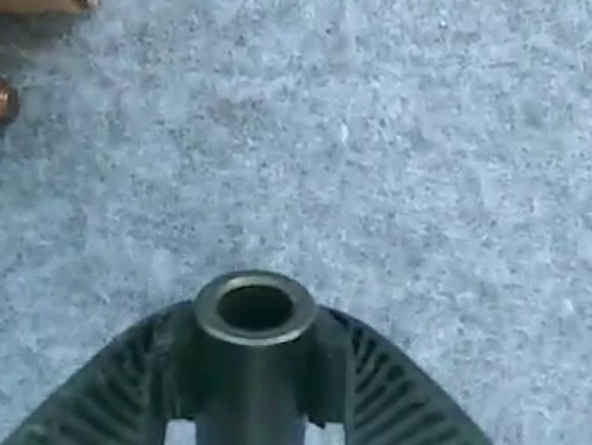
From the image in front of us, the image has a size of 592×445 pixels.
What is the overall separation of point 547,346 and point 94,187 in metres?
0.10

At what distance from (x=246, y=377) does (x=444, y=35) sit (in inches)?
3.72

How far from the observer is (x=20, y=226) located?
169 mm

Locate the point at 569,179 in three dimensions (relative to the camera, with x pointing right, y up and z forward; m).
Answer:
(0.060, 0.009, 0.161)

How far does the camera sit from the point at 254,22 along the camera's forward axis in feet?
0.56

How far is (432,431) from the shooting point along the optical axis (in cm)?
9.7

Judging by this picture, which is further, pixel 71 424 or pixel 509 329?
pixel 509 329

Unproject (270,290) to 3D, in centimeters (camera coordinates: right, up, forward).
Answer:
(-0.4, -1.1, 12.0)

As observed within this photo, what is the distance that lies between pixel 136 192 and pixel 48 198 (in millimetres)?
20

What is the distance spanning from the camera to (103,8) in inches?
6.80

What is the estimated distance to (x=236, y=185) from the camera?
16.6 centimetres

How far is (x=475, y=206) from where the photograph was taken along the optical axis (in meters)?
0.16

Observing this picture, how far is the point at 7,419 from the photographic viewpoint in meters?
0.17

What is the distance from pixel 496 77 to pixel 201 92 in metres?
0.07

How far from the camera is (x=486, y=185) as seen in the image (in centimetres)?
16.2

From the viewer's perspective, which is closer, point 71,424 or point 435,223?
point 71,424

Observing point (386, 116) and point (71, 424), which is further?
point (386, 116)

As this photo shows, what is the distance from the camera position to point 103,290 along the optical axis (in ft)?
0.54

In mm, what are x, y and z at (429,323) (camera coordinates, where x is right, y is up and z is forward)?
(29, -21, 160)

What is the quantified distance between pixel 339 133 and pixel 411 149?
1.6 centimetres

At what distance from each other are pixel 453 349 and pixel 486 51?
0.07 metres
